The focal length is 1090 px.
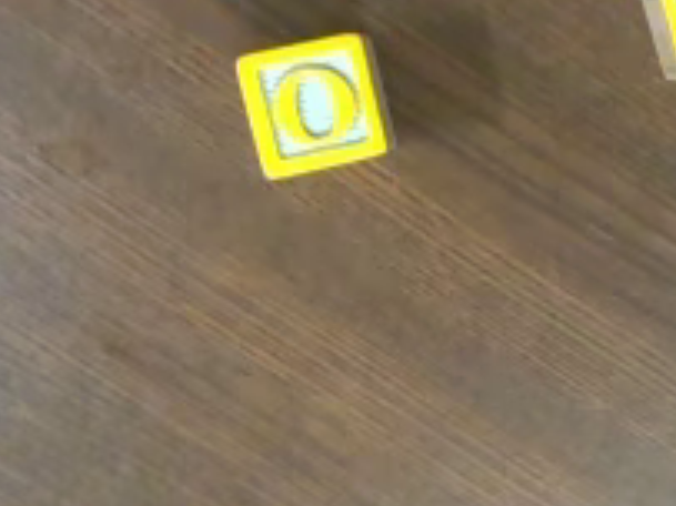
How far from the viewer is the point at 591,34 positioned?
11.39 inches

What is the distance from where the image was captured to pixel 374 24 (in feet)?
0.974

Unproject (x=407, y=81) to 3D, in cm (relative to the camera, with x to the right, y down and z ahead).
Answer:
(2.0, -4.6, 29.8)

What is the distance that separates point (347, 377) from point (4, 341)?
9.2 centimetres

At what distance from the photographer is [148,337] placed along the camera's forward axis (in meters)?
0.318

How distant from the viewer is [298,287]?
311 millimetres

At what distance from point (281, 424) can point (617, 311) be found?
0.100m

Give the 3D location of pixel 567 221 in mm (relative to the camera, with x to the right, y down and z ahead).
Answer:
(64, -9, 298)

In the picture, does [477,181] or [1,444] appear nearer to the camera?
[477,181]

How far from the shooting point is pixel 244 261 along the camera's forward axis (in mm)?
311

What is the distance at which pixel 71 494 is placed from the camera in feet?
1.078

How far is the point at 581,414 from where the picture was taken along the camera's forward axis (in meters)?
0.307

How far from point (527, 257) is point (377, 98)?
0.211 ft

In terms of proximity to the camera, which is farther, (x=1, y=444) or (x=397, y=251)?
(x=1, y=444)

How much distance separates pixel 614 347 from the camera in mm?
302

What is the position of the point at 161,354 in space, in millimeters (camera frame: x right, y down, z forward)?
(-46, 28, 319)

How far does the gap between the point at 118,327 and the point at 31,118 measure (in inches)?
2.35

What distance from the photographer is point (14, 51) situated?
1.017 ft

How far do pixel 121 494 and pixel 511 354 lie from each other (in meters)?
0.116

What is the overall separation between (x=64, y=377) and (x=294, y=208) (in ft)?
0.258

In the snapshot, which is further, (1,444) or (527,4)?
(1,444)
